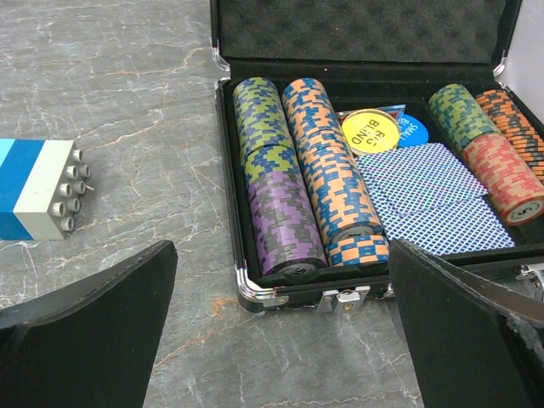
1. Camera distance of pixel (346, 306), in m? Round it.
0.21 meters
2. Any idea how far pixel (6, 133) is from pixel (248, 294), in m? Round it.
0.25 meters
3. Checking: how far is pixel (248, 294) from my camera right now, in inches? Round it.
8 inches
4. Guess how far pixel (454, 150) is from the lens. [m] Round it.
0.31 meters
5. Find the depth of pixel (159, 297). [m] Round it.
0.13 meters
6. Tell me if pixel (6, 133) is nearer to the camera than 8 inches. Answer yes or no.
no
